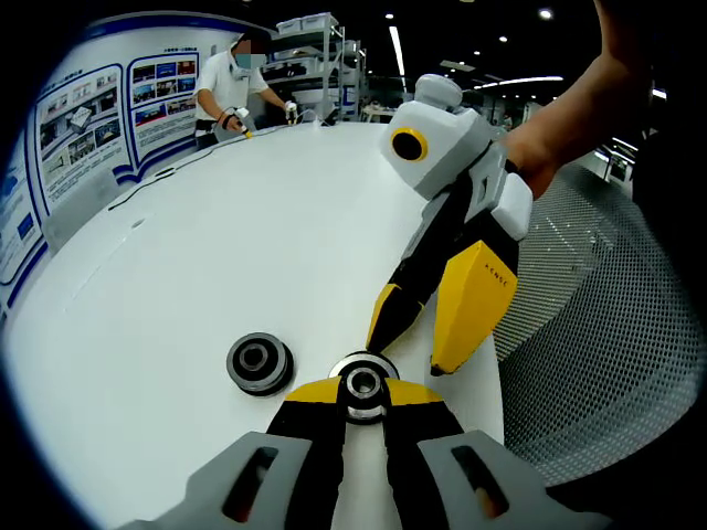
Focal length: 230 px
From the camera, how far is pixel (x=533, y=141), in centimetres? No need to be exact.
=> Approx. 13 cm
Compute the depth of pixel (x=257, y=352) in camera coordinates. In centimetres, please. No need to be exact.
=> Approx. 13 cm
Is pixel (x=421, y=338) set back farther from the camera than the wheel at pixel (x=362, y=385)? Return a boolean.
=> True
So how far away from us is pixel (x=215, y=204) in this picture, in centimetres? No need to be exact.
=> Approx. 35 cm
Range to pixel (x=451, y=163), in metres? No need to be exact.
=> Approx. 0.14 m
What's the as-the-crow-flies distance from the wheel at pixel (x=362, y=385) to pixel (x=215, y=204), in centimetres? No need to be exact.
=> Approx. 39 cm
